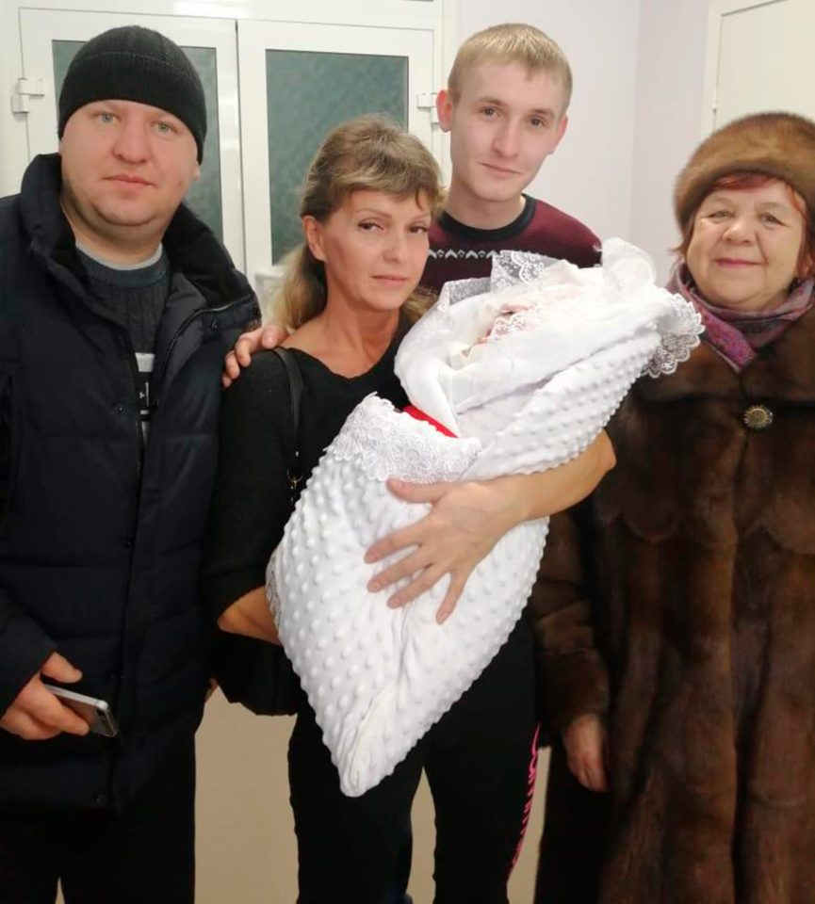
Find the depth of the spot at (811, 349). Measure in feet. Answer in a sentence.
I'd say 4.8 feet.
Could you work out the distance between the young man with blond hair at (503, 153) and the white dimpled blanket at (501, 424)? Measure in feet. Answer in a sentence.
I get 1.7 feet.
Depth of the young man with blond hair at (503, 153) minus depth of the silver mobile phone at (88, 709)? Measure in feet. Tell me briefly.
by 1.1 feet
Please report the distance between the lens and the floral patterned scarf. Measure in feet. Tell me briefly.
4.9 feet.
